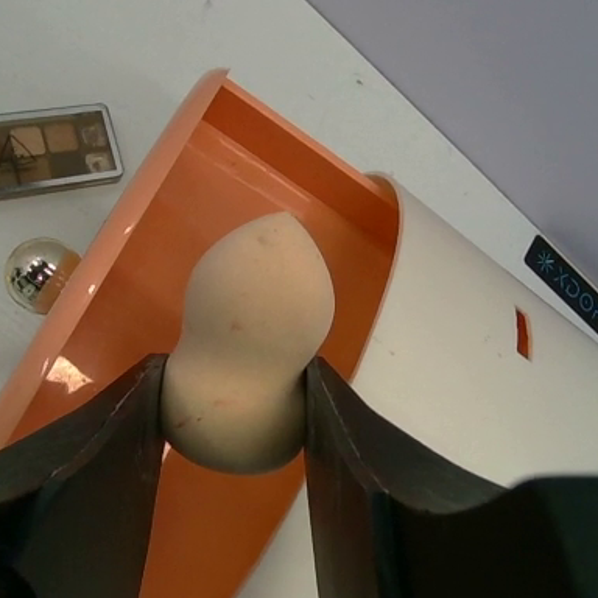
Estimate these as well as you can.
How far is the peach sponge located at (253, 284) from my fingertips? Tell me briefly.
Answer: 32 mm, roughly.
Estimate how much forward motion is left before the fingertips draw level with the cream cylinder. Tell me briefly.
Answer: Approximately 21 mm.
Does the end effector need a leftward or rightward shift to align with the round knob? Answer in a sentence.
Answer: I'd say left.
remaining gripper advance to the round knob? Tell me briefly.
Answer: 36 mm.
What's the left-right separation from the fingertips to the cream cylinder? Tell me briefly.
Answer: Estimate: 78 mm to the right.
